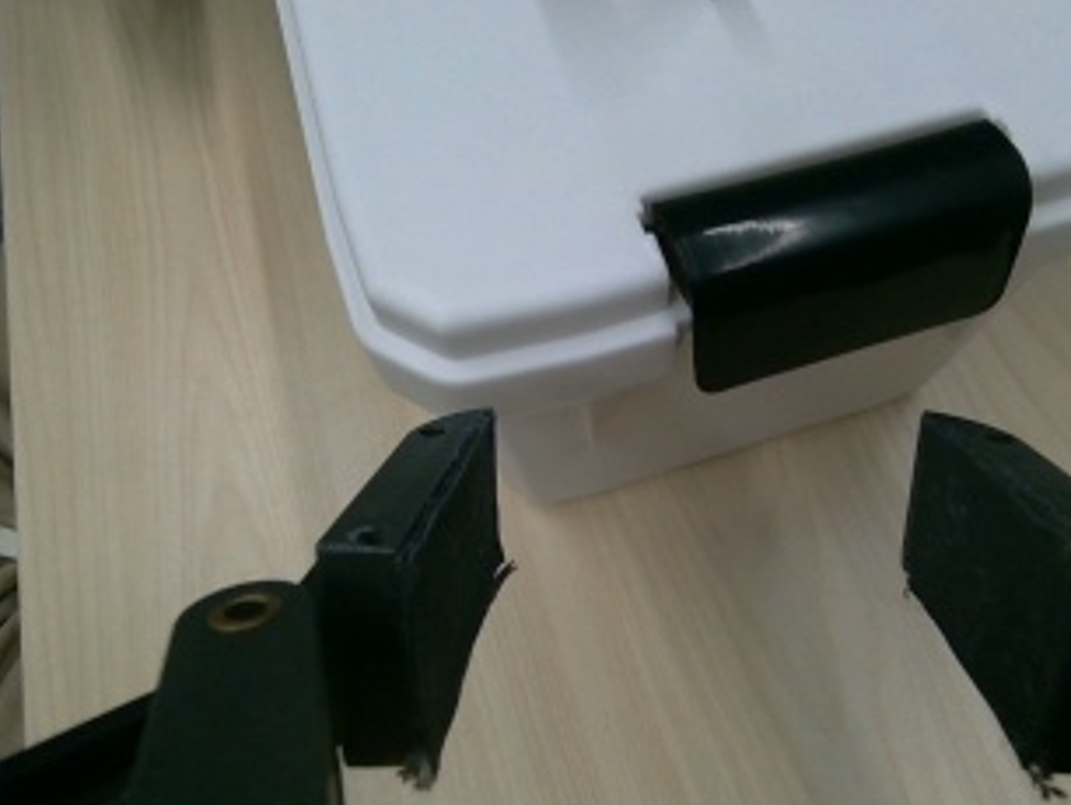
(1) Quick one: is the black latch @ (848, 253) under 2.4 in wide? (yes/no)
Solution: Yes
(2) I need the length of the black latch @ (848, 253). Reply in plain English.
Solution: My estimate is 2.6 in.
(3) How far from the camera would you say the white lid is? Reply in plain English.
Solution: 5.7 in or so.
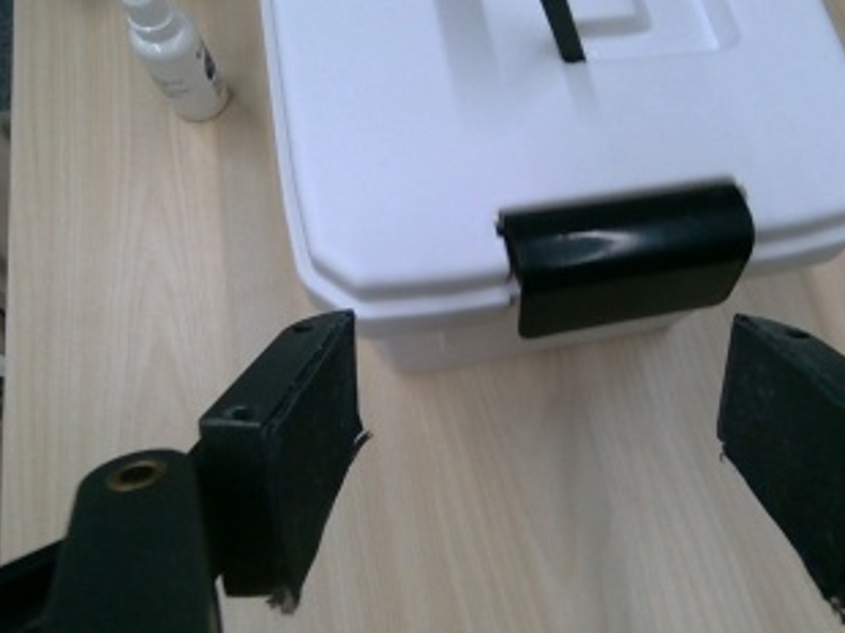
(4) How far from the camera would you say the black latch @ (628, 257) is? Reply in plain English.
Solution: 6.1 in or so.
